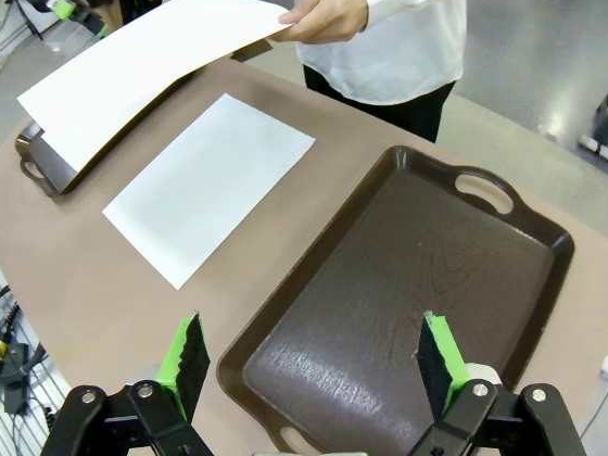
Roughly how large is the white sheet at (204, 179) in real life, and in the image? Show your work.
Real span ≈ 30.2 cm
Endpoints: (139, 251), (265, 115)
Span in pixels = √((265 - 139)² + (251 - 115)²) = 185 px
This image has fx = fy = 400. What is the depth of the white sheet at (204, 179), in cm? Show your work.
Depth = focal length × real span / span in pixels = 400 × 30.2 / 185 = 65.3 cm
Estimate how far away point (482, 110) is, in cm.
159.8
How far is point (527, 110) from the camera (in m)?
1.54
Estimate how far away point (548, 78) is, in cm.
160.0
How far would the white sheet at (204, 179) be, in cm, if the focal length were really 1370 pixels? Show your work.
Depth = focal length × real span / span in pixels = 1370 × 30.2 / 185 = 223.6 cm
